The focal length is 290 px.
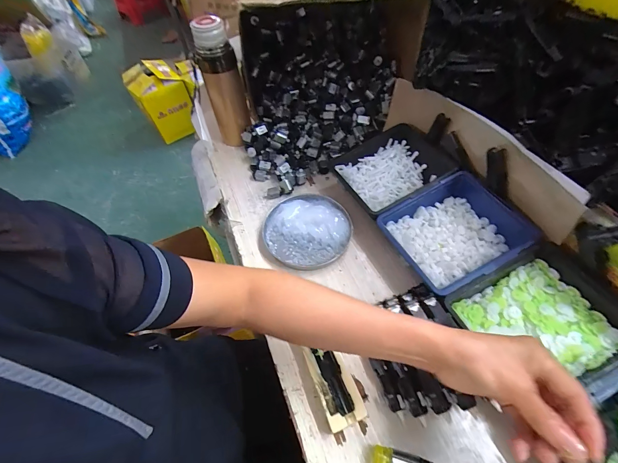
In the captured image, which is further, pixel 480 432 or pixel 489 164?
pixel 489 164

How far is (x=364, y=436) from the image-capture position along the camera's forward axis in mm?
326

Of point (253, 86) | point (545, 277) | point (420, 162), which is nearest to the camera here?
point (545, 277)

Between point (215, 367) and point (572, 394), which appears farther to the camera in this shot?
point (215, 367)

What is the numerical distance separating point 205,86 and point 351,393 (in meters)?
0.585

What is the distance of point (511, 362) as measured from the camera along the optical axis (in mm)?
222

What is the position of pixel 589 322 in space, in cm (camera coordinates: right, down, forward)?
(32.5, 10.5, 33.2)

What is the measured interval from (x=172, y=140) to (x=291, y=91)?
1.446 meters

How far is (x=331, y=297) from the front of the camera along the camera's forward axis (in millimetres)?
288

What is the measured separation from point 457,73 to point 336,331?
0.420m

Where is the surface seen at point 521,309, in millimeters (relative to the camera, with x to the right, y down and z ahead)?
(267, 99, 361)

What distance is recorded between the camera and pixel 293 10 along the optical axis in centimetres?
55.9

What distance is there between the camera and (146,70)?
165.6cm

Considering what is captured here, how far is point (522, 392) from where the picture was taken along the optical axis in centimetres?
21.3

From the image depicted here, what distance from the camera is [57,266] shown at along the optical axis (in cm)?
16.8

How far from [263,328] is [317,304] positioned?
0.209 feet

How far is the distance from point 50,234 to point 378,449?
35.5 cm

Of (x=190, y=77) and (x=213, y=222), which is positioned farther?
(x=190, y=77)

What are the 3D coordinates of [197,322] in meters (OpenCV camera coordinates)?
(-0.108, 0.089, 0.280)

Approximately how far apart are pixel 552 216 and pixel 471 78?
22.9 cm

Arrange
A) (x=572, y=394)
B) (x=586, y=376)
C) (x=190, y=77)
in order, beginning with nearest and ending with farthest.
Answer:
(x=572, y=394) → (x=586, y=376) → (x=190, y=77)

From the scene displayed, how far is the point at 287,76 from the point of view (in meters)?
0.638

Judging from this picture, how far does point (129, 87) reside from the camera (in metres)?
1.670
